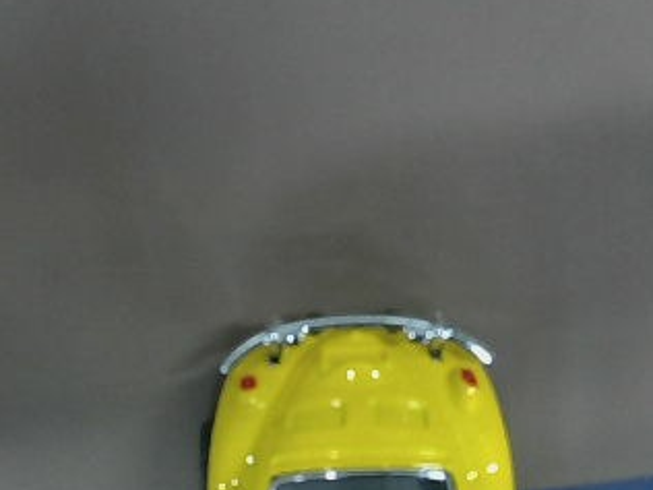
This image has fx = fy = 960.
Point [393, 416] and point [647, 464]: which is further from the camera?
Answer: point [647, 464]
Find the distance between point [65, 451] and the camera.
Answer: 170 millimetres
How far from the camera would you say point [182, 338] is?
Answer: 166 millimetres
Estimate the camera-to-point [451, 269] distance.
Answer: 164 millimetres
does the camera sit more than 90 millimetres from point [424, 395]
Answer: yes
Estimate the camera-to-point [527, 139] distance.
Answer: 159 millimetres
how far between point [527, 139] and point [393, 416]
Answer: 52 millimetres
